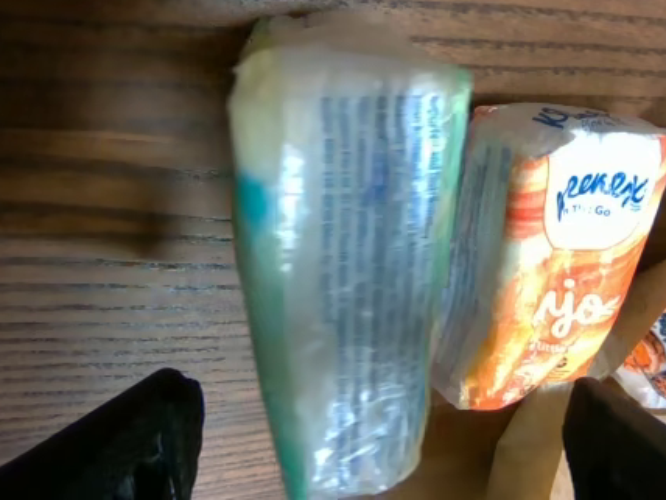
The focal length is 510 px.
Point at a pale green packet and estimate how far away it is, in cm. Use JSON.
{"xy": [349, 108], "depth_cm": 6.6}
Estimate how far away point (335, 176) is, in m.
0.069
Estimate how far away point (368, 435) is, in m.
0.085
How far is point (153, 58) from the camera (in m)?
0.093
